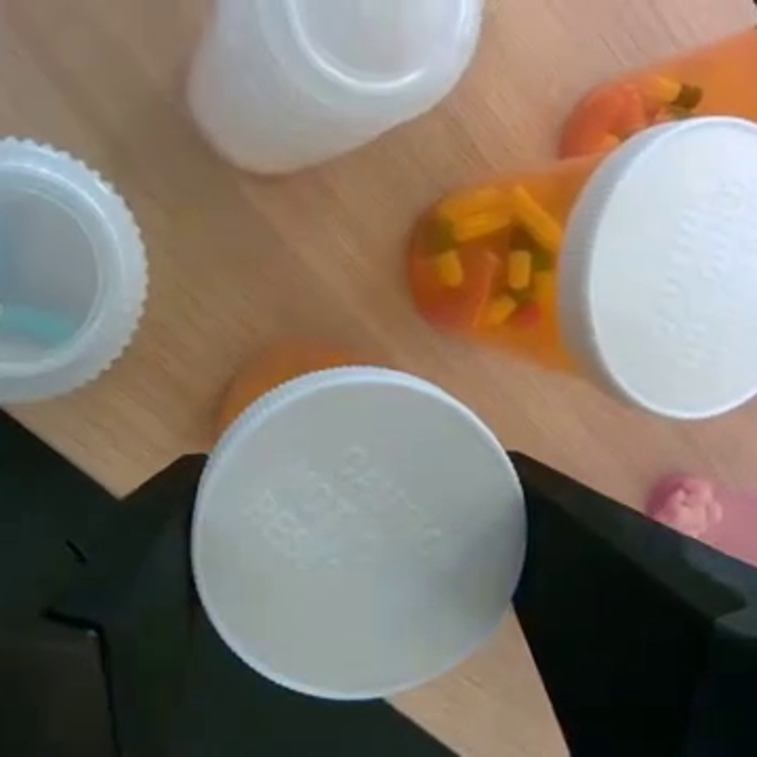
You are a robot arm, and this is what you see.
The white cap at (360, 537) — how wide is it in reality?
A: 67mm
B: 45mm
B

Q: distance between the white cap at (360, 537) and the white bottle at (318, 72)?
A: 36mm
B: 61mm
B

